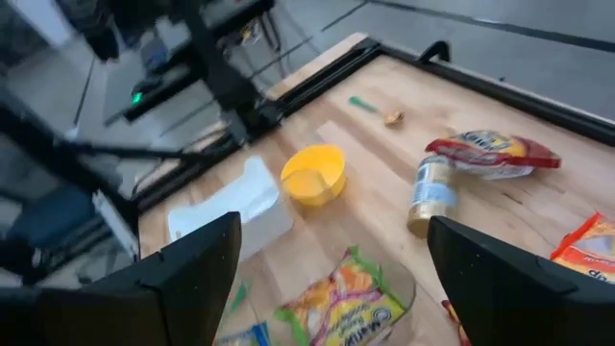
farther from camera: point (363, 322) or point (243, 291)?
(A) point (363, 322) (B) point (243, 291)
(B)
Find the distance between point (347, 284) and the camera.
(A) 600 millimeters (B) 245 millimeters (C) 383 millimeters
(C)
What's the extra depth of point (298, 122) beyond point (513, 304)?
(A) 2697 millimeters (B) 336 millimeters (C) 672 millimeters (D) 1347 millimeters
(C)
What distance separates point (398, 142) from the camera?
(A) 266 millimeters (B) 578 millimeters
(B)
